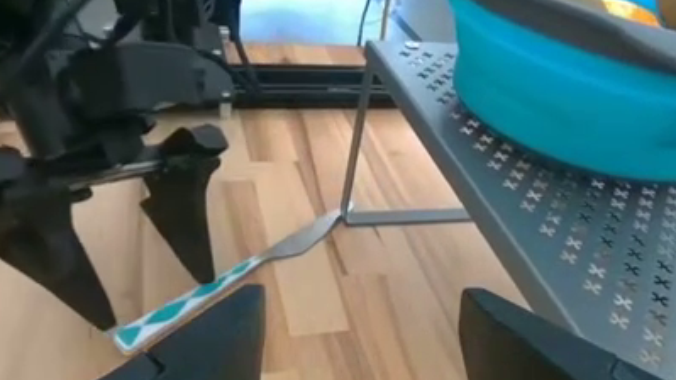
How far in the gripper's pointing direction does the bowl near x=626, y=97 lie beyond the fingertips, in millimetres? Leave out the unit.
125
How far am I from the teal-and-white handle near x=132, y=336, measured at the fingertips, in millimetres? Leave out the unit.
273
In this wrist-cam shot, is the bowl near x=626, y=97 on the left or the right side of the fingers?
right
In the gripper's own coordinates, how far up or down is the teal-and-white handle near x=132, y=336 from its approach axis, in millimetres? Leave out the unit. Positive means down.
137
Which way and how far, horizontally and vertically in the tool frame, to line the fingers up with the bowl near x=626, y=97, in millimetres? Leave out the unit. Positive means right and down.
110, -22
